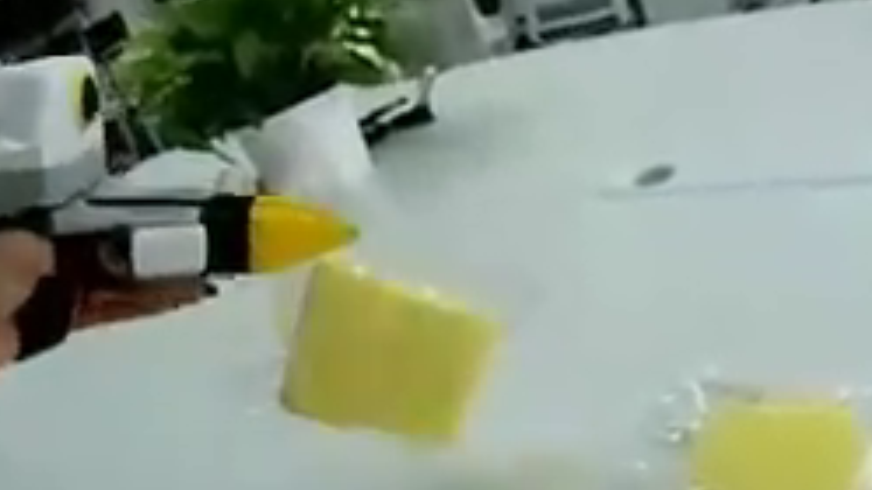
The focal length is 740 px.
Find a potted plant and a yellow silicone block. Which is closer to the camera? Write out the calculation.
Potted plant: at (257, 57), depth: about 73.1 cm
Yellow silicone block: at (390, 355), depth: about 33.8 cm
Compare the depths: 33.8 < 73.1
Answer: yellow silicone block
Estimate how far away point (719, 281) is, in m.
0.444
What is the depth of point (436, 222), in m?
0.713
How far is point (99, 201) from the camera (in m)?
0.318
